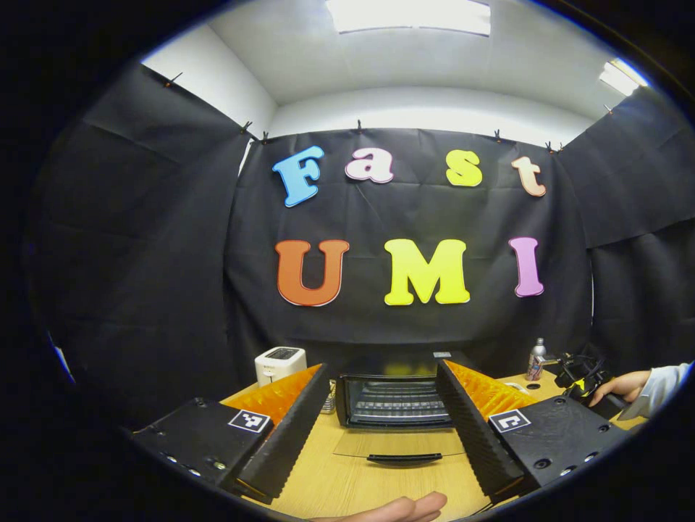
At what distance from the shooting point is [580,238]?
25.53 inches

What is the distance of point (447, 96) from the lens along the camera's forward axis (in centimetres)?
122.7

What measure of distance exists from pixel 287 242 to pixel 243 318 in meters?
0.412

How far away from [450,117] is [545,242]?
1.053 meters

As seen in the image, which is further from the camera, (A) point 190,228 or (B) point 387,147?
(B) point 387,147

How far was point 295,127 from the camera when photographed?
1.399 metres

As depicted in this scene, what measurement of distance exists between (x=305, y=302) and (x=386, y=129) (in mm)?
1053

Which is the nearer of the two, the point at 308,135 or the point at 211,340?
the point at 211,340

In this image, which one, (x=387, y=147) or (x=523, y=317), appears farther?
(x=387, y=147)

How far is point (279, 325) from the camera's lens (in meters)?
0.862

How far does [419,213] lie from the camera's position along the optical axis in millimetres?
927

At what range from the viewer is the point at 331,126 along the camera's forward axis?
4.048 feet

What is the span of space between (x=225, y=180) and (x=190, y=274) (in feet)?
1.609

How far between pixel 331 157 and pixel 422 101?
3.207 feet

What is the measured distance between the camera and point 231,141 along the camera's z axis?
0.900m

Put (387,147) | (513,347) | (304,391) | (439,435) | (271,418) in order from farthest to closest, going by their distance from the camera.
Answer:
1. (387,147)
2. (513,347)
3. (439,435)
4. (304,391)
5. (271,418)

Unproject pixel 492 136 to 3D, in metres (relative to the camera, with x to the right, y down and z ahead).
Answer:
(0.773, -0.816, 0.933)

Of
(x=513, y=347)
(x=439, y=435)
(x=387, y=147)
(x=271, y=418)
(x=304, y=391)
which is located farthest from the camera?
(x=387, y=147)

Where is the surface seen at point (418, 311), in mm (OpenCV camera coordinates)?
(254, 210, 799)

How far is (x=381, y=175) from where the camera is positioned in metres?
0.988

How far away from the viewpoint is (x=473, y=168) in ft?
2.989

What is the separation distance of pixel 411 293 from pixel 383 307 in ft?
0.389

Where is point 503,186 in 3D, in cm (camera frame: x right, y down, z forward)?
(71.2, -40.8, 85.1)
